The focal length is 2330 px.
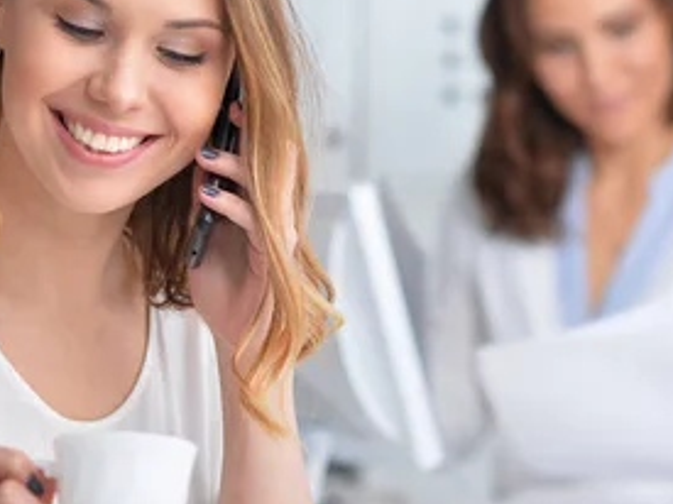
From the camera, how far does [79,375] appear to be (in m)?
1.83

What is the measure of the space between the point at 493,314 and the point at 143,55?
67.7 inches

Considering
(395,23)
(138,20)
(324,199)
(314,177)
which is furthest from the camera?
(395,23)

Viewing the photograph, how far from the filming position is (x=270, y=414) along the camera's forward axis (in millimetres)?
1773

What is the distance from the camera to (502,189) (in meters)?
3.35

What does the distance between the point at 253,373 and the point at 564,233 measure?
5.21 ft

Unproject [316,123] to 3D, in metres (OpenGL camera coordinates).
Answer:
(-0.02, 0.11, -2.04)

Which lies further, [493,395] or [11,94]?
[493,395]

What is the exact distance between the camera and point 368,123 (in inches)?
174

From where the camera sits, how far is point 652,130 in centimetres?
335

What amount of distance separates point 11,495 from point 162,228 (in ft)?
1.99

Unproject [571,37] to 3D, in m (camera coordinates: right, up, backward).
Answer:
(0.34, 0.31, -3.35)

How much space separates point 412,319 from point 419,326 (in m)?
0.02

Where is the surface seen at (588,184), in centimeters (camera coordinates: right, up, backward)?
(36, 10, -334)

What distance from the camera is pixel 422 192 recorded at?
13.6 ft

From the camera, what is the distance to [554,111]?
3.42 m

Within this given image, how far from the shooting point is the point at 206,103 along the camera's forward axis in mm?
1728

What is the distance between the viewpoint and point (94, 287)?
188 cm

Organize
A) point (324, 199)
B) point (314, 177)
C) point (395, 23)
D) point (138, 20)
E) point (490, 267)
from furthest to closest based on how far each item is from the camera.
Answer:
point (395, 23) → point (490, 267) → point (324, 199) → point (314, 177) → point (138, 20)

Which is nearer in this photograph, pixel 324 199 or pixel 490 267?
pixel 324 199

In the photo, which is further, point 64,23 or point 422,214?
point 422,214

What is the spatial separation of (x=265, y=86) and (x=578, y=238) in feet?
5.37

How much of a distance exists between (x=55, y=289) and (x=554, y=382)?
3.49 feet
